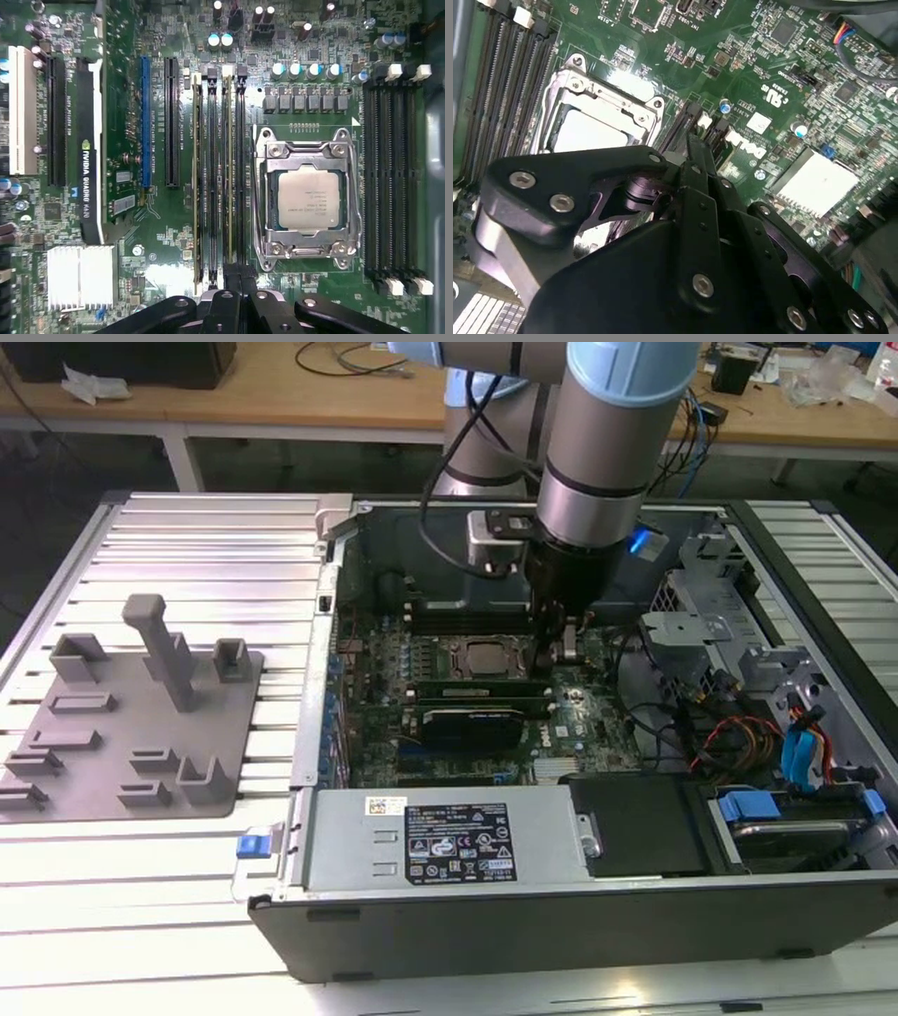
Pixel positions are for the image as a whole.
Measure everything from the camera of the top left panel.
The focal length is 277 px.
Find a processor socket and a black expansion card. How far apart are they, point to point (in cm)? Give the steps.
Processor socket: at (309, 199), depth ≈ 19.3 cm
Black expansion card: at (89, 138), depth ≈ 12.8 cm
Difference in the image plane ≈ 12.8 cm
Depth difference = 19.3 - 12.8 = 6.5 cm
Total distance = √(difference in the image plane² + depth difference²) = √(12.8² + 6.5²) = 14.4 cm
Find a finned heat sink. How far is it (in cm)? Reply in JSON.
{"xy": [80, 274], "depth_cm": 18.6}
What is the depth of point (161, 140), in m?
0.199
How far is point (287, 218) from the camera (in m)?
0.193
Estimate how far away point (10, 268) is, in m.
0.195
